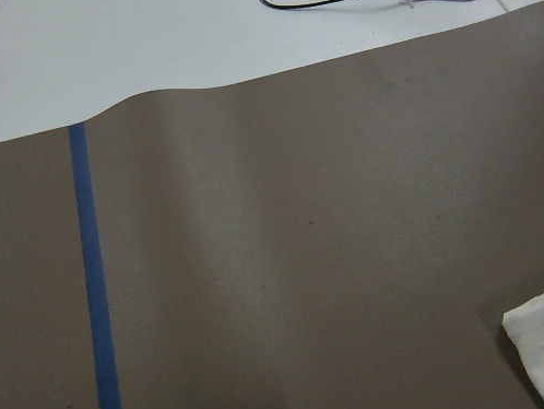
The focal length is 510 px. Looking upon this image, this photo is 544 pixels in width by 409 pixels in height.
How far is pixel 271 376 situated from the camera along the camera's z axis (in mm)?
243

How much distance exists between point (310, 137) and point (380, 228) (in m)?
0.075

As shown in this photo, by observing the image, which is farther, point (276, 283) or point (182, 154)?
point (182, 154)

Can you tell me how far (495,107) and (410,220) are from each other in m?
0.103

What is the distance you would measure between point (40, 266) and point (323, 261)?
0.505 ft

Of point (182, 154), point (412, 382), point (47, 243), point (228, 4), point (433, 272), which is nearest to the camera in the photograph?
point (412, 382)

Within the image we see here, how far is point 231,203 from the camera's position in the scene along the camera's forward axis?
29.4cm

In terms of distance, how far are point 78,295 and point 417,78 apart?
9.73 inches

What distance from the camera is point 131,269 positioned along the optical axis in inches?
10.90

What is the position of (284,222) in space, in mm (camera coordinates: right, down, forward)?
(7, 10, 286)

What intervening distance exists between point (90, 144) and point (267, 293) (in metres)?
0.150

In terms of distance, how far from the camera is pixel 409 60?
0.344 m

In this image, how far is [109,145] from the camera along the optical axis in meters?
0.321

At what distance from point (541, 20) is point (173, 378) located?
340mm

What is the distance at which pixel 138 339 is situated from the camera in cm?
25.7

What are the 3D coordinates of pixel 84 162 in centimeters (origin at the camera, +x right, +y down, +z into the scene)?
(-11.4, -2.6, 31.6)

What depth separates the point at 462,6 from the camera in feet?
1.729

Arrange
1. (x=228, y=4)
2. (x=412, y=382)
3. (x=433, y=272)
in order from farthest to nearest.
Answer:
(x=228, y=4)
(x=433, y=272)
(x=412, y=382)

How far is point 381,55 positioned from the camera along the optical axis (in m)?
0.348

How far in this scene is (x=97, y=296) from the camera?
0.270m

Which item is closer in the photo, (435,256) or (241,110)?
(435,256)

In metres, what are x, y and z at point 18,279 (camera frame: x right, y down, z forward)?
(-0.137, 0.040, 0.278)

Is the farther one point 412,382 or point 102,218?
point 102,218
